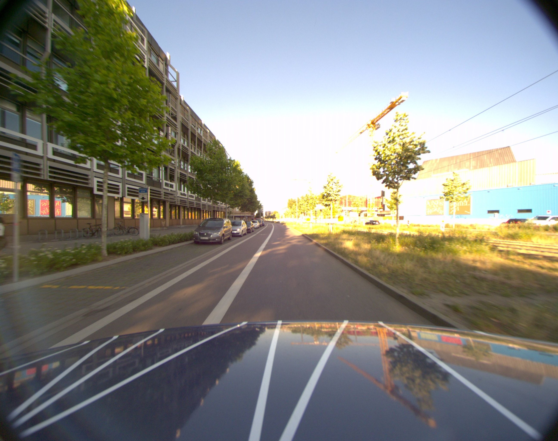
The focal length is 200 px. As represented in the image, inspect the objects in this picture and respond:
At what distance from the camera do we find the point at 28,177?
9.94 meters

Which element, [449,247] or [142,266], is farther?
[449,247]

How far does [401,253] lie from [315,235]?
31.9 ft

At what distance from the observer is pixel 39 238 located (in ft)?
35.7

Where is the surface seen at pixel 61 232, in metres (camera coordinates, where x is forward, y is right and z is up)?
(11.22, -12.55, -0.56)

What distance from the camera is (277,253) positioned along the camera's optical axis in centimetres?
980

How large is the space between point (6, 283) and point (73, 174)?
471 inches

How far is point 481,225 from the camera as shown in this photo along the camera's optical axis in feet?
95.8

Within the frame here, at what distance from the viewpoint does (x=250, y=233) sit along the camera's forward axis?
918 inches

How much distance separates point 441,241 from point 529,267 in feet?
9.20

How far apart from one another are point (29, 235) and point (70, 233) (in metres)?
1.53

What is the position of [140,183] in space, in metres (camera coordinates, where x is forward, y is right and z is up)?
(17.45, -12.43, 3.52)

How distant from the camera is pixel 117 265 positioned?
6.87 metres

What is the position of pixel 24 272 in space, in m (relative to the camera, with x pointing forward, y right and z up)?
(4.89, -6.38, -1.25)

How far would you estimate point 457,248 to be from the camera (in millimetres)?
7725

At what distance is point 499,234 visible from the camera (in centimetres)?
1313

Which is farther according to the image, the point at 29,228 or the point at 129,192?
the point at 129,192

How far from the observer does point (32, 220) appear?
35.7ft

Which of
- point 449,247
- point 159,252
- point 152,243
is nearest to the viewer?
point 449,247

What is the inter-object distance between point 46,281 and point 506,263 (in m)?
13.8

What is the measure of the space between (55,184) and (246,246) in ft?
40.0

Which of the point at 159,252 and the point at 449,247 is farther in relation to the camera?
the point at 159,252

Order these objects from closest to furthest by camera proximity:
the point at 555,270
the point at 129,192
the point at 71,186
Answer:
the point at 555,270
the point at 71,186
the point at 129,192
